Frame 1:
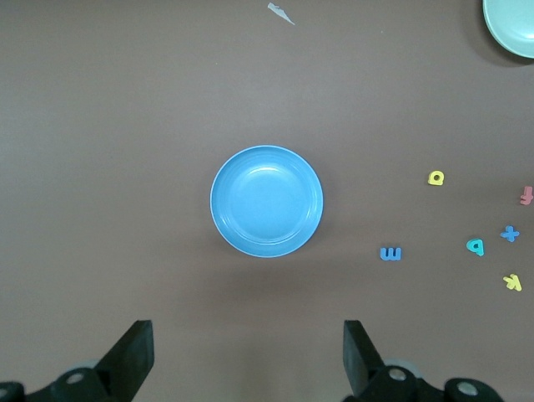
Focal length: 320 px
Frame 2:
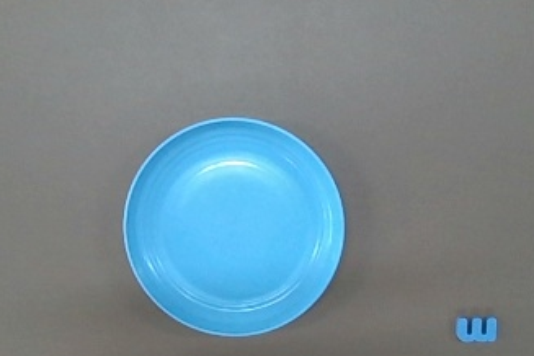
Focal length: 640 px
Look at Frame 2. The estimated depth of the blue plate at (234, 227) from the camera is 585 mm.
